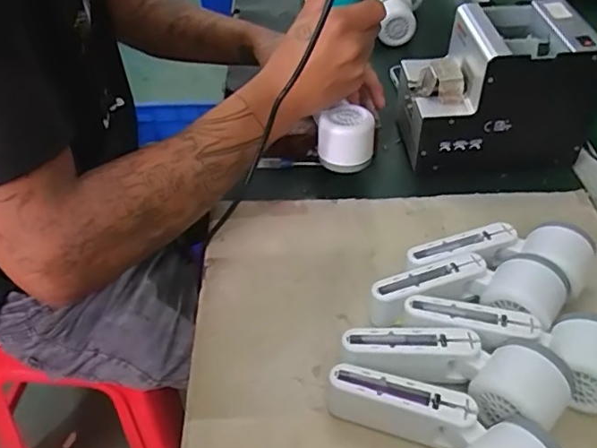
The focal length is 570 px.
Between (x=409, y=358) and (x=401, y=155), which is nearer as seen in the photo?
(x=409, y=358)

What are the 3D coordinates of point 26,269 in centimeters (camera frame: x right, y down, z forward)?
(-21.2, 3.5, 44.1)

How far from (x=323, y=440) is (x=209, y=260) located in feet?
0.674

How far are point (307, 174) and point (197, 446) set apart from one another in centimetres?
34.6

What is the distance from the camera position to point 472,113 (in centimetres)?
58.2

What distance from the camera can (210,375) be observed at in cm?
46.0

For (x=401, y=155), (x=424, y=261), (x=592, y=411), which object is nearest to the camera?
(x=592, y=411)

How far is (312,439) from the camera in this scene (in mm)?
423

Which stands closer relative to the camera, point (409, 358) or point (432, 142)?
point (409, 358)

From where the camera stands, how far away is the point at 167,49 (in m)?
0.761

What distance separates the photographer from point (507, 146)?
0.614 metres

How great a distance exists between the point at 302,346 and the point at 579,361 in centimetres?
21.1

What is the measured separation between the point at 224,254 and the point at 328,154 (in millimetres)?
148

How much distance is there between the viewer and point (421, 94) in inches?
24.33

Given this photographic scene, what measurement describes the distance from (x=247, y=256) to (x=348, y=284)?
0.346 ft

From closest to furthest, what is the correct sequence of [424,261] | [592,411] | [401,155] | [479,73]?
[592,411] < [424,261] < [479,73] < [401,155]

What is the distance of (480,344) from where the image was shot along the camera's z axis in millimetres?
431

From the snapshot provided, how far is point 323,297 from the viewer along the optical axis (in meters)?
0.515

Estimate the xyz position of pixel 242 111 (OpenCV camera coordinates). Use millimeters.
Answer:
(-52, -103, 516)

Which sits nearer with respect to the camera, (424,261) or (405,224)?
(424,261)

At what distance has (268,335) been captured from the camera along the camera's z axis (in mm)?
491

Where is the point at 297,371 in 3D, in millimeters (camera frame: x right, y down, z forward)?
(-1, 120, 463)

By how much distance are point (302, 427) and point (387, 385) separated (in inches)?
2.90
